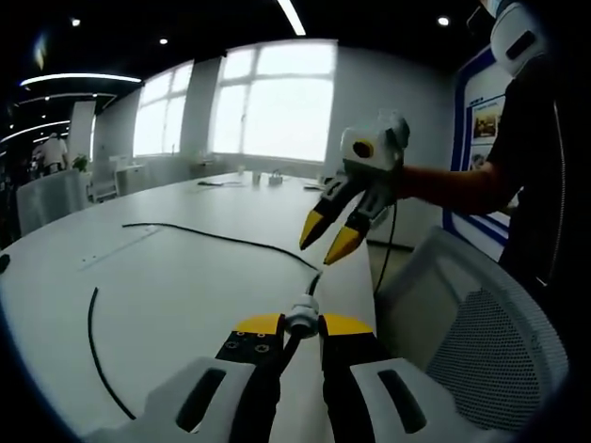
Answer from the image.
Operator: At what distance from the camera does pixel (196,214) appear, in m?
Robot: 0.64 m.
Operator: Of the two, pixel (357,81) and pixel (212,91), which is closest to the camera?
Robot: Pixel (357,81).
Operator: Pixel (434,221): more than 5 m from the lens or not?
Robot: Nope.
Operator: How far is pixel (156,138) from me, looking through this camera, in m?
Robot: 3.01 m.
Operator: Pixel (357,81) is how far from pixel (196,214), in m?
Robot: 2.42 m.
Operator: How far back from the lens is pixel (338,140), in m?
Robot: 2.25 m.
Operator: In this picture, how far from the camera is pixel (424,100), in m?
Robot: 1.73 m.
